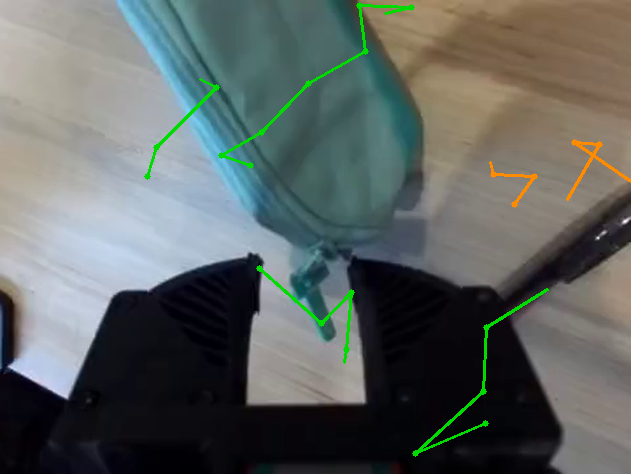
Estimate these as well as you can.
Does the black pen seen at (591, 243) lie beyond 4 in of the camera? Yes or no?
Yes

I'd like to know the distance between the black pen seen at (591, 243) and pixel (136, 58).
Just about 9.9 in.

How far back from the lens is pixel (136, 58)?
It's 10.5 in away.

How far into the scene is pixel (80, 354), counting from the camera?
Close to 14.1 in.

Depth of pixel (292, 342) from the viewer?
It's about 11.6 in away.

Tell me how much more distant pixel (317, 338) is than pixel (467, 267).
Just about 1.6 in.

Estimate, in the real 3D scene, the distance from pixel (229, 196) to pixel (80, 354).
It comes to 7.4 in.

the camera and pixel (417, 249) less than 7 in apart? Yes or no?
No

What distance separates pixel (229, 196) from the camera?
Roughly 10.9 in.

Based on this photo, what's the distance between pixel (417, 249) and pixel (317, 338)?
Close to 3.3 in.

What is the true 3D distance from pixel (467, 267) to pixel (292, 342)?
4.5 in

